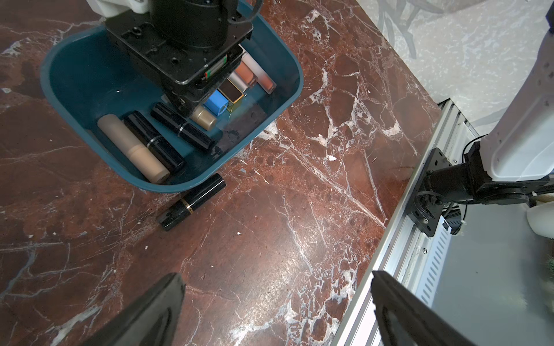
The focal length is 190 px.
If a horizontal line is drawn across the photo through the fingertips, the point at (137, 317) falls below it.
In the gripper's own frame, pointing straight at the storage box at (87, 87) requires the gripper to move up.
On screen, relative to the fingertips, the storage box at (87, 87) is higher.
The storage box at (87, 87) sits 0.257 meters from the gripper's fingertips.
